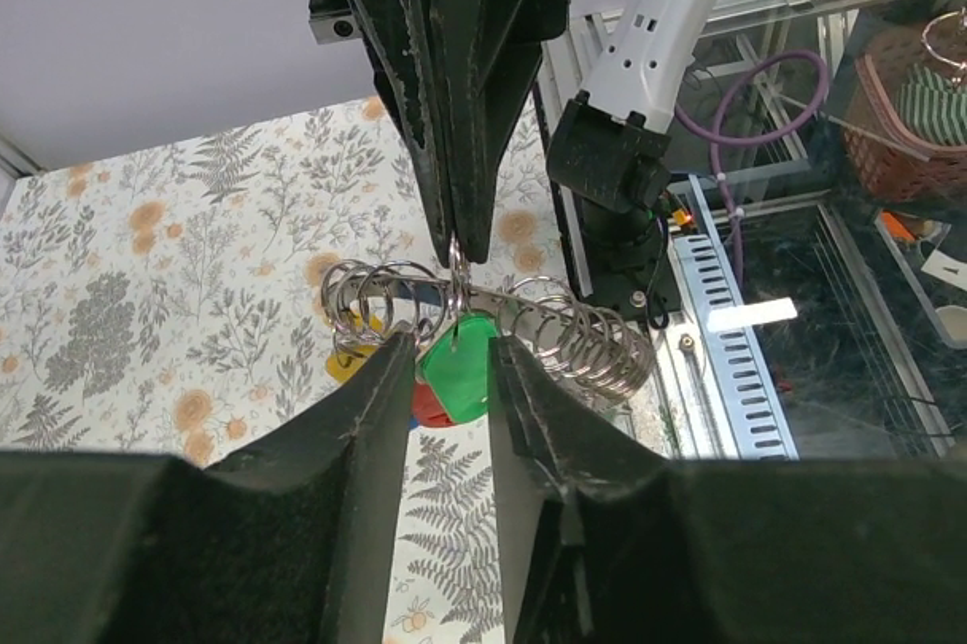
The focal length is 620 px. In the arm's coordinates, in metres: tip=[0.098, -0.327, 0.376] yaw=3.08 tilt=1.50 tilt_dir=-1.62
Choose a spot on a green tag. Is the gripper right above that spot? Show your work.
Green tag: pixel (452, 364)
Spot straight below the gripper: (450, 356)
Gap right in the picture ≈ -0.001 m
Gap up in the picture ≈ 0.000 m
Picture right, in the arm's axes = (cos(yaw), sin(yaw)) = (cos(3.08), sin(3.08)) = (-0.998, 0.062)
Picture up, in the arm's axes = (-sin(yaw), cos(yaw)) = (-0.062, -0.998)
Move = gap right × picture right + gap up × picture up = -0.001 × (-0.998, 0.062) + 0.000 × (-0.062, -0.998) = (0.001, 0.000) m
New position = tip + move = (0.098, -0.327) + (0.001, 0.000) = (0.099, -0.327) m
Length of the move = √(0.001² + 0.000²) = 0.001 m
Lined up (within 0.02 m)? 0.001 < 0.02, so yes
